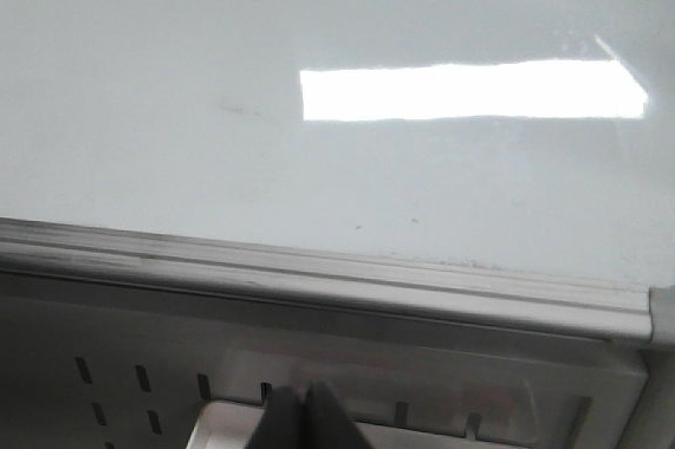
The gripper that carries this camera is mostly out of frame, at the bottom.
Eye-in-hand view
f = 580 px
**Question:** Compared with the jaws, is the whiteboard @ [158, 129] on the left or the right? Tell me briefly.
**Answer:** From what I can see, left.

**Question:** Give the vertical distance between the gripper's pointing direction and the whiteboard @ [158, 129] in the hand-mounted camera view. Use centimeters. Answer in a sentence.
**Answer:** It's 3.9 cm up.

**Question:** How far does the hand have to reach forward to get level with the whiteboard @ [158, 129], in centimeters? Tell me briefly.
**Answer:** 16.7 cm in the pointing direction.

